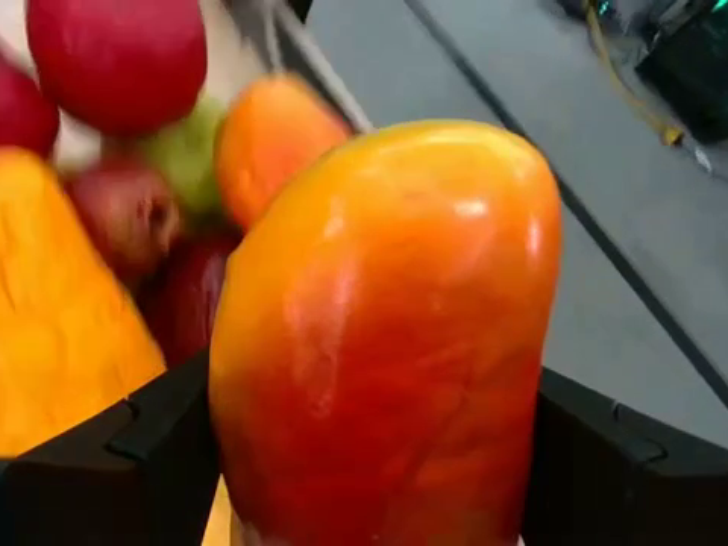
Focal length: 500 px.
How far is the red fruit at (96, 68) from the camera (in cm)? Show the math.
Physical size ≈ 5.6 cm
Edge pixels: (37, 68), (205, 68)
Size in the image = 205 − 37 = 168 px
Distance from the camera = focal length × physical size ÷ size in the image = 500 × 5.6 ÷ 168 = 16.7 cm
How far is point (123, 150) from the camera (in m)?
0.184
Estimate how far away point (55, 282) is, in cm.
13.2
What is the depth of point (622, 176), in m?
1.871
